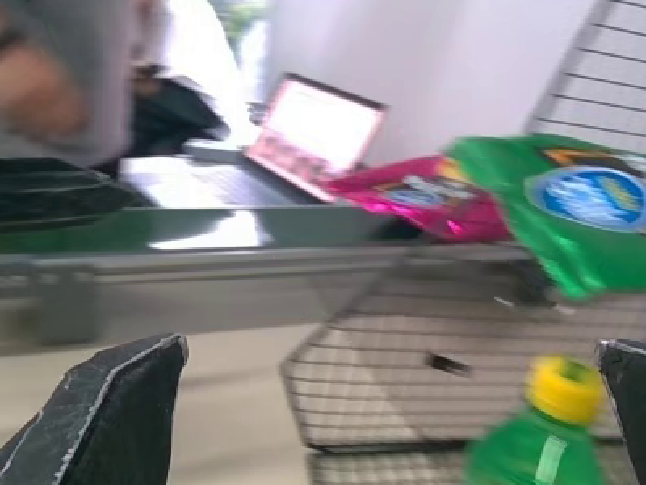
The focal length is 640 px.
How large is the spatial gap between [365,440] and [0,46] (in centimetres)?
43.3

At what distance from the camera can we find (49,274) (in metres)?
0.439

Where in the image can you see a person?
(15,10)

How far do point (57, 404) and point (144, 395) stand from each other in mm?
12

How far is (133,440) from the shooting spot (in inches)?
3.02

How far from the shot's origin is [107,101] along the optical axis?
823mm

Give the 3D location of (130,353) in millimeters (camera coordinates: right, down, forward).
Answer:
(-26, 15, 86)

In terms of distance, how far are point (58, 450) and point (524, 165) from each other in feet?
0.877

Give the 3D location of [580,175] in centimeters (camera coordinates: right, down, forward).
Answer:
(11.9, -3.1, 29.0)

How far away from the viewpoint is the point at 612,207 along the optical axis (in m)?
0.267

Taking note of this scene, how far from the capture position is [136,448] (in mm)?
78

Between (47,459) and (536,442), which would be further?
(536,442)

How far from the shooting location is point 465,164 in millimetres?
307

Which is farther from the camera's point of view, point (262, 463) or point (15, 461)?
point (262, 463)

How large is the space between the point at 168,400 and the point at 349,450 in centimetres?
34.2

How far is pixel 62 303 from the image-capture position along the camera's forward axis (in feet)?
1.485

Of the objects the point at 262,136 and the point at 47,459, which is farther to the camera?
the point at 262,136

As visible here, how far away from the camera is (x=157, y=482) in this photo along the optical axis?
0.278ft
